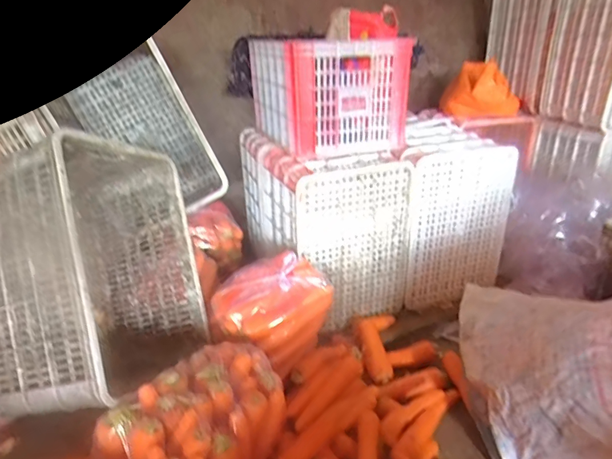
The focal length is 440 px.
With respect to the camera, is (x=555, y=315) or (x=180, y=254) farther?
(x=180, y=254)

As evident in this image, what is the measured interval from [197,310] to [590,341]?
84.8cm

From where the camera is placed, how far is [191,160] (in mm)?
1744

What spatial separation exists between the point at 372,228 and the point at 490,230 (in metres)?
0.45

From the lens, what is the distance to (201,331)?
1.11m

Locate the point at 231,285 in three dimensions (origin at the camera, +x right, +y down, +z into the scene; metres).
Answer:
(-0.193, 0.144, 1.139)

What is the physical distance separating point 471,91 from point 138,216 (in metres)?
1.48

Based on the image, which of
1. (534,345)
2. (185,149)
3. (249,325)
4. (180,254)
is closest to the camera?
(534,345)

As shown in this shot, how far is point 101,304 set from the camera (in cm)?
122.3

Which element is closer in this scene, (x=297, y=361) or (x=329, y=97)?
(x=297, y=361)

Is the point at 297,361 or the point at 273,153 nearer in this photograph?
the point at 297,361

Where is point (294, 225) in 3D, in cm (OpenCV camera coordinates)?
(-3.3, -1.2, 124.8)

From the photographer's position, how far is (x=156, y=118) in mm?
1716

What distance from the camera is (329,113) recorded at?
127.7cm

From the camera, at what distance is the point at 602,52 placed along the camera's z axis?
179.0 cm

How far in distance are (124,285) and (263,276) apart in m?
0.40

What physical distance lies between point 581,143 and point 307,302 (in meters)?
1.50

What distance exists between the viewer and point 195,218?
59.78 inches

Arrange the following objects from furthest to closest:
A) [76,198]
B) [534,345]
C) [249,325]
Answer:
1. [76,198]
2. [249,325]
3. [534,345]

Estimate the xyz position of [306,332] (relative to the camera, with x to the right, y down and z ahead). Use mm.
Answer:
(2, 254, 1083)

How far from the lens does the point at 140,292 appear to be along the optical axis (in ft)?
3.91

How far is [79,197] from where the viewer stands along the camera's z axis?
4.225ft

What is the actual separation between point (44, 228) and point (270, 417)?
22.41 inches
